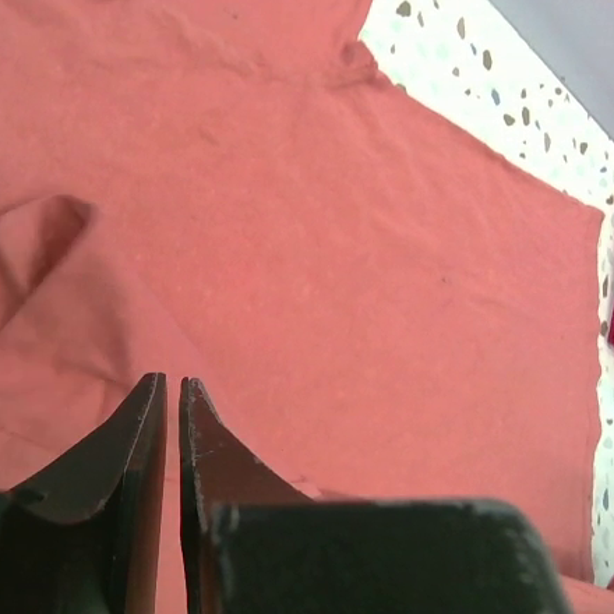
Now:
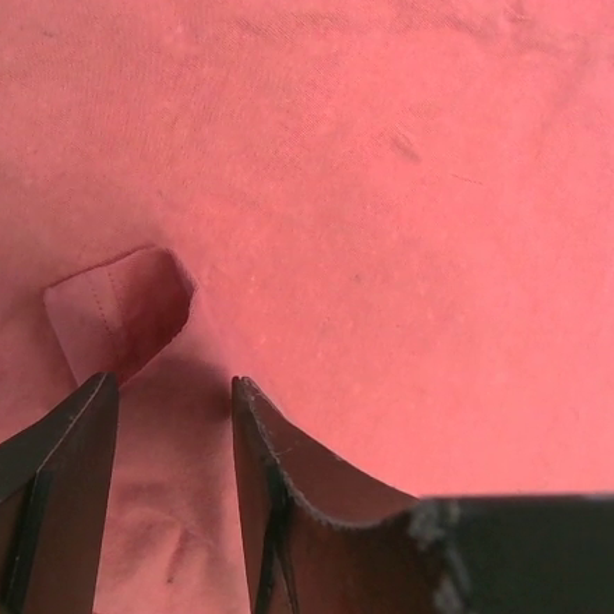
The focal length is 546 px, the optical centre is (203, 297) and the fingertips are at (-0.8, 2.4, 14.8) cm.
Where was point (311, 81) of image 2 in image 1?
[142, 97]
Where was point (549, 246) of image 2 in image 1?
[316, 199]
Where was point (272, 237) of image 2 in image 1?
[134, 190]
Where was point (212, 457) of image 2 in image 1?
[118, 324]
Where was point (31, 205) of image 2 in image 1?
out of view
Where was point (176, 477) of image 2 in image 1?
[96, 342]
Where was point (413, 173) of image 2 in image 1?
[217, 152]
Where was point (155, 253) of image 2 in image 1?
[59, 198]
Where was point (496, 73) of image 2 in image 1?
[256, 94]
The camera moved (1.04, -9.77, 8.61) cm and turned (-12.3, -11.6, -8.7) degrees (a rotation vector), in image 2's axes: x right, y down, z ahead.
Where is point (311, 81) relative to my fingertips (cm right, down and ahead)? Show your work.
Same point in image 1: (142, 97)
Lens distortion: small
With the camera's turn undone = (142, 97) rotated by (12.3, 11.6, 8.7) degrees = (297, -50)
Shift in y = -50 − 81 = -131 px
Pixels from centre = -50 − 297 = -347 px
Depth = (focal length × move down − pixels from centre × move ahead) ÷ shift = (546 × (-9.77) − (-347) × 8.61) ÷ (-131) = (-5334.42 − (-2987.67)) ÷ (-131) = -2346.75 ÷ (-131) = 17.9 cm
Right of the camera = (x − centre x) × depth ÷ focal length = (311 − 203) × 17.9 ÷ 546 = 3.5 cm
Down from the camera = (y − centre y) × depth ÷ focal length = (81 − 297) × 17.9 ÷ 546 = -7.1 cm
From the fingertips = (right, down, depth) − fingertips = (3.5, -7.1, 17.9) − (-0.8, 2.4, 14.8) = (4.3, -9.5, 3.1) cm
Between the fingers? no
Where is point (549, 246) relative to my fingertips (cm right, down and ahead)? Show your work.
Same point in image 1: (316, 199)
Lens distortion: small
With the camera's turn undone = (316, 199) rotated by (12.3, 11.6, 8.7) degrees = (475, 90)
Shift in y = 90 − 246 = -156 px
Pixels from centre = 90 − 297 = -207 px
Depth = (focal length × move down − pixels from centre × move ahead) ÷ shift = (546 × (-9.77) − (-207) × 8.61) ÷ (-156) = (-5334.42 − (-1782.27)) ÷ (-156) = -3552.15 ÷ (-156) = 22.8 cm
Right of the camera ≈ 14.6 cm
Down from the camera ≈ -2.2 cm
From the fingertips = (right, down, depth) − fingertips = (14.6, -2.2, 22.8) − (-0.8, 2.4, 14.8) = (15.4, -4.6, 8.0) cm
Between the fingers? no
